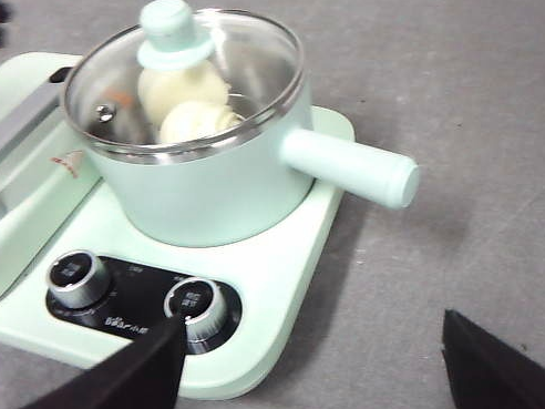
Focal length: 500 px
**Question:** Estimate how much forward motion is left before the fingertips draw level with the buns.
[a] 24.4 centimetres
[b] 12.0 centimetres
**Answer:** a

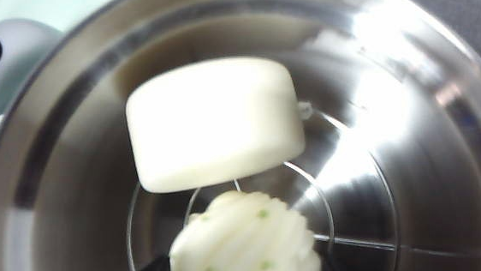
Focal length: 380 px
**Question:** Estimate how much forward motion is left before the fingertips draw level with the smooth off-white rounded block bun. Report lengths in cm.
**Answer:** 1.3 centimetres

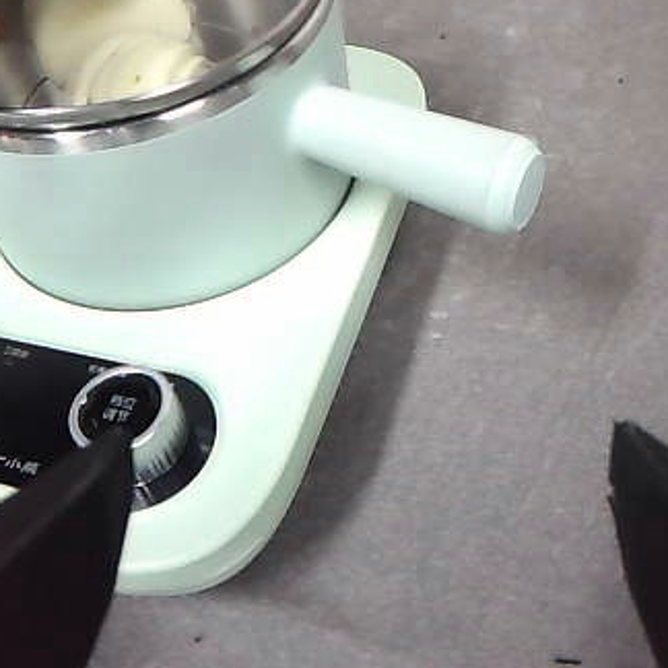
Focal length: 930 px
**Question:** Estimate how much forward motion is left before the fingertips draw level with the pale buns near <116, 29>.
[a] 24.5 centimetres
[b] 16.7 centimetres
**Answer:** a

